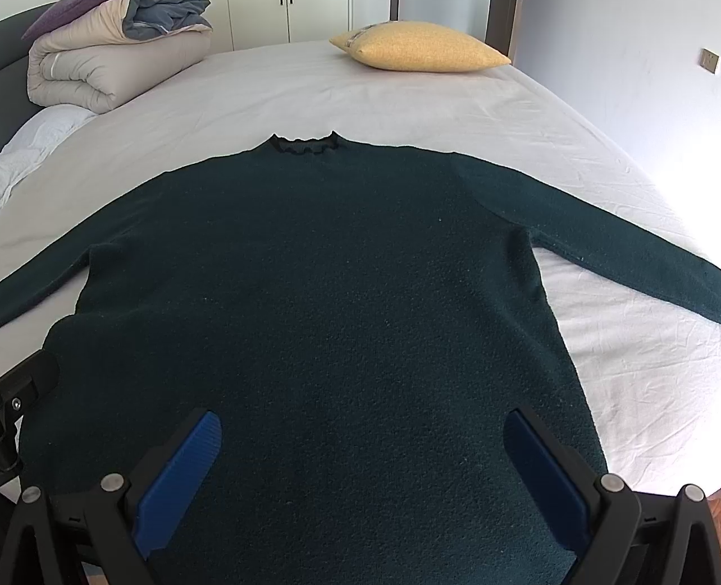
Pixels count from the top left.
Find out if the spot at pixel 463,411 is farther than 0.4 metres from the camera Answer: nope
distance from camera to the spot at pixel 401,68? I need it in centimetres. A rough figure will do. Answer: 77
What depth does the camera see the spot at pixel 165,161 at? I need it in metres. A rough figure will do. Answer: 0.52
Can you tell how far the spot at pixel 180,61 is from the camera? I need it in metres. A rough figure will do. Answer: 1.03
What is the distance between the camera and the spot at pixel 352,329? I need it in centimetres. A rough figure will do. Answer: 26
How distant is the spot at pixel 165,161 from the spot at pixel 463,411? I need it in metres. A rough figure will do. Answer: 0.61
